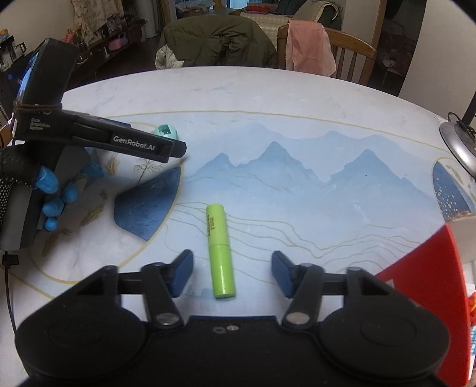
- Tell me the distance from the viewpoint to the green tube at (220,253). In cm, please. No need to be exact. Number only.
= 17
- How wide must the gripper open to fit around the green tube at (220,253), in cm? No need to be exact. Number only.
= 2
